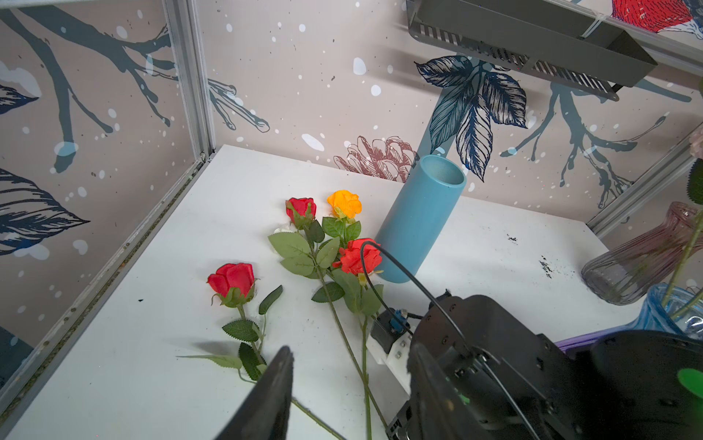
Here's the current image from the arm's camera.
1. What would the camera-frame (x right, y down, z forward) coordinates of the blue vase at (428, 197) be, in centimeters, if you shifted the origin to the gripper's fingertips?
(11.0, -7.3, 24.9)
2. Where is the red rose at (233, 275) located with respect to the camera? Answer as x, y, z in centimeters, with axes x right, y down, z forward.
(-16.7, 8.2, 35.3)
